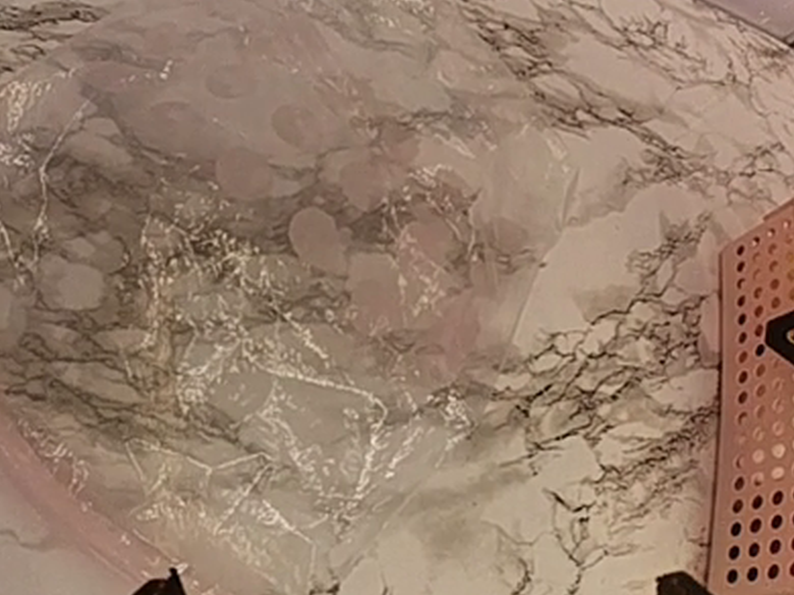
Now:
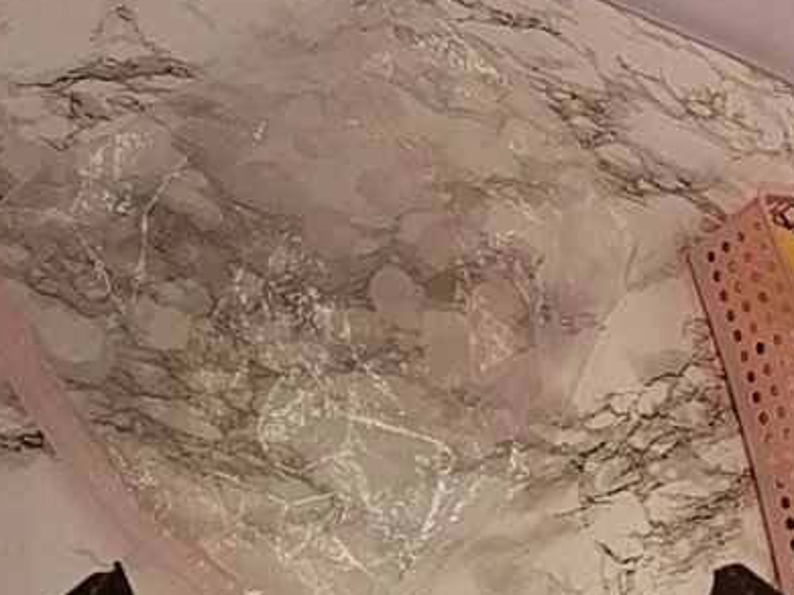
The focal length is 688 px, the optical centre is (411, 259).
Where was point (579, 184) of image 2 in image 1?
[513, 116]
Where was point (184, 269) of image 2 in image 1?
[94, 223]
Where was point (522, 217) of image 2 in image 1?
[453, 151]
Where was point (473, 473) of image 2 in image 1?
[407, 425]
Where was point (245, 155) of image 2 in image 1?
[153, 98]
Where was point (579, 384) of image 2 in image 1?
[519, 324]
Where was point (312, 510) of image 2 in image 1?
[239, 473]
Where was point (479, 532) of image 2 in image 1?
[419, 487]
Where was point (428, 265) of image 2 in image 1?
[353, 205]
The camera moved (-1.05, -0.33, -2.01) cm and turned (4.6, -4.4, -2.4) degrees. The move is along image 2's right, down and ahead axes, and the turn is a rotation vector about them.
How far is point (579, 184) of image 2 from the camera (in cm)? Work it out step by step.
Same point in image 1: (513, 116)
Lens distortion: small
Without the rotation = (513, 116) rotated by (-4.6, 4.4, 2.4) degrees = (571, 177)
Parallax in x = 571 - 579 = -8 px, too small to triangulate
Depth by eye ≈ 46.0 cm
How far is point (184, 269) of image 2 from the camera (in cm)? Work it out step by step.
Same point in image 1: (94, 223)
Lens distortion: too large to triangulate
Depth by eye ≈ 31.4 cm
